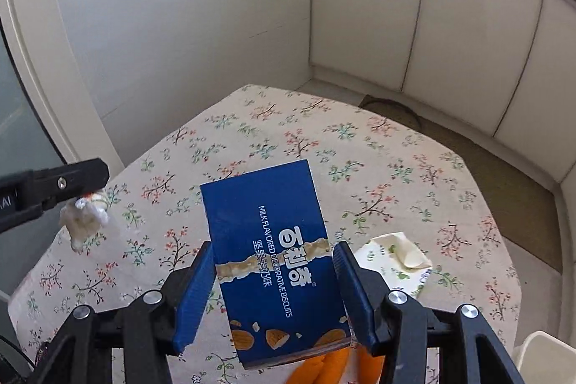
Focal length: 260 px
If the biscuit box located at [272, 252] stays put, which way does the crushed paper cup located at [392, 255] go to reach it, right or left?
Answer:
left
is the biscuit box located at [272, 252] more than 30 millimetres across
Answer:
yes
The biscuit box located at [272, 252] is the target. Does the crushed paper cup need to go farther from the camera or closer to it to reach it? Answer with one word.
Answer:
closer
